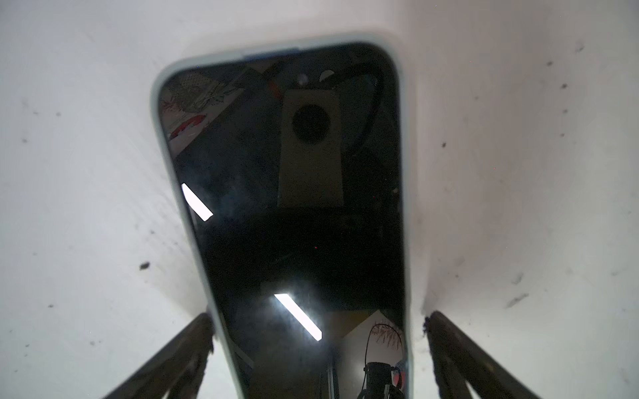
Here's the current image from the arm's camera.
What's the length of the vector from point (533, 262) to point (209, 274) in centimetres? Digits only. 13.6
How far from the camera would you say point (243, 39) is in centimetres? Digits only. 7.0
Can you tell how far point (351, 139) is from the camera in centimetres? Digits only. 8.0
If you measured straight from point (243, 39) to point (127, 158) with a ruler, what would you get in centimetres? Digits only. 5.4
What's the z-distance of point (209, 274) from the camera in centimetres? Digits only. 9.0
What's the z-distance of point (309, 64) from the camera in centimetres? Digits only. 7.3
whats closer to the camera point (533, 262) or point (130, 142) point (130, 142)
